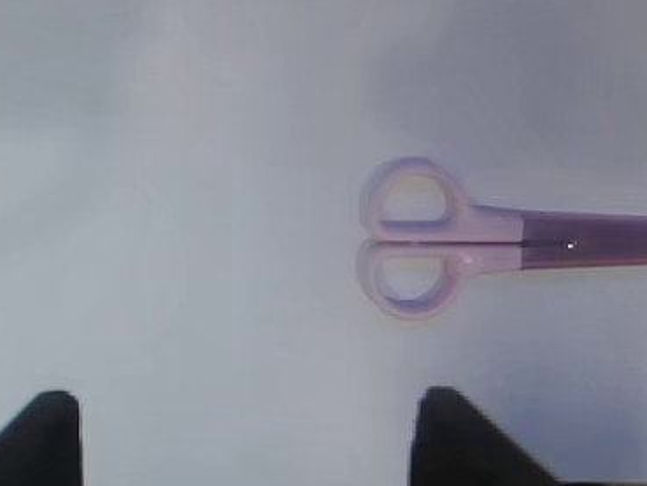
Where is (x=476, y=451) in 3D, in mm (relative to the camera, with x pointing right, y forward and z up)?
(17, 101, -24)

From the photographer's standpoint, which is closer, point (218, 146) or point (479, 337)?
point (218, 146)

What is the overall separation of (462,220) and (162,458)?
13.3 cm

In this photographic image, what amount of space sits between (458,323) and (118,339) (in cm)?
12.0

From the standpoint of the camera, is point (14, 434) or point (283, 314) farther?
point (283, 314)

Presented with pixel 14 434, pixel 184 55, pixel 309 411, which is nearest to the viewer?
pixel 14 434

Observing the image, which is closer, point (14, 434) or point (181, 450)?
point (14, 434)

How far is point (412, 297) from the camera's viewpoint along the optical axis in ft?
1.009

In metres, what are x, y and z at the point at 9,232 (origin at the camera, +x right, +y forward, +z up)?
(-0.102, 0.272, 0.003)

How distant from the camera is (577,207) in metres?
0.316

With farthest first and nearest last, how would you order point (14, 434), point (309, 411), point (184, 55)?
point (309, 411), point (184, 55), point (14, 434)

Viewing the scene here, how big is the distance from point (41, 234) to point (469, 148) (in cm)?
14.8

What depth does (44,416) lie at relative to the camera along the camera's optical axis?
0.343ft

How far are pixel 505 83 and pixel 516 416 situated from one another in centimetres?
12.0

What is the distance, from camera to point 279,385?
302 millimetres

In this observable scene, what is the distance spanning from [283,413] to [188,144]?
3.92 inches

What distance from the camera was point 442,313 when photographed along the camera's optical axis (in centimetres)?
31.1

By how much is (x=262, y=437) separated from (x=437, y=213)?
3.91 inches

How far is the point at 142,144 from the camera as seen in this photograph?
10.90 inches

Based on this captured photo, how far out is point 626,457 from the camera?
337 mm

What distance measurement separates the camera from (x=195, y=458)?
11.77 inches

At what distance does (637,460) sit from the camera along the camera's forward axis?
13.32 inches

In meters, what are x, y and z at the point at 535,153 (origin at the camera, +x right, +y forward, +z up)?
(0.073, 0.308, 0.031)
